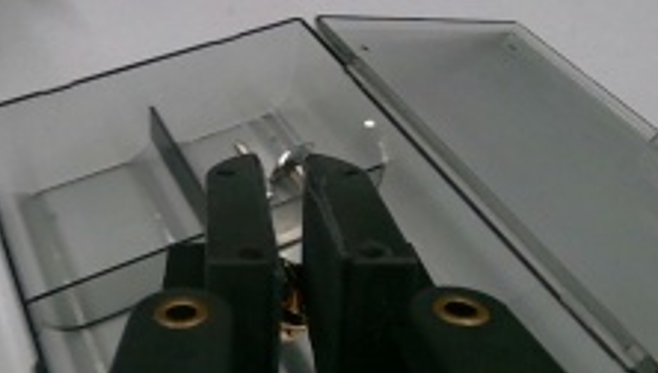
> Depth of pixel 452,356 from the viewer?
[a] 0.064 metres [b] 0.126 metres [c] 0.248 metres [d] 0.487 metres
a
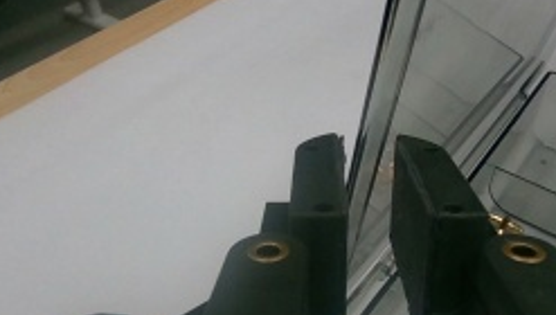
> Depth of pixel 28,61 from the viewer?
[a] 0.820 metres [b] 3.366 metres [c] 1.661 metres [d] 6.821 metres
c
